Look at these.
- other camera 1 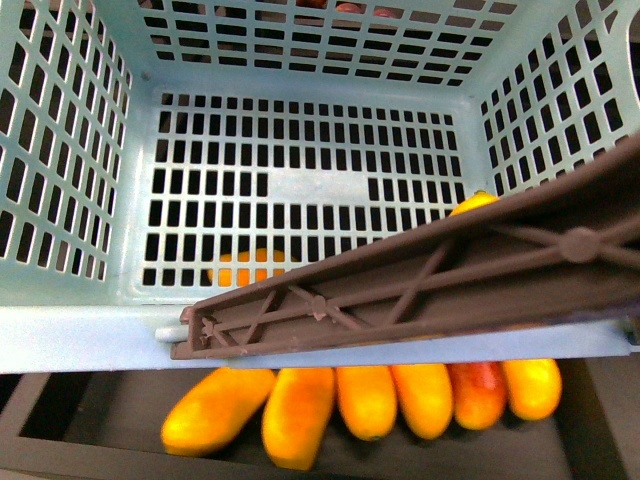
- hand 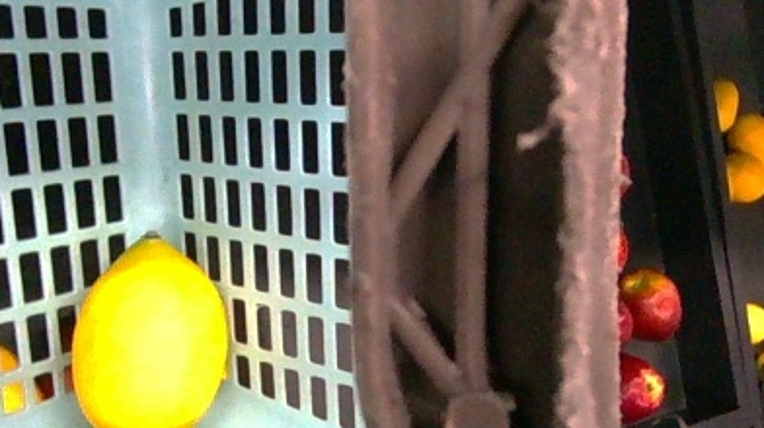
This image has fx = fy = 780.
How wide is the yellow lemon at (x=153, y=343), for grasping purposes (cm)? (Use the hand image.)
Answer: 7.1
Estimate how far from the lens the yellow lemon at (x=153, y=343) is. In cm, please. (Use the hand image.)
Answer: 32.1
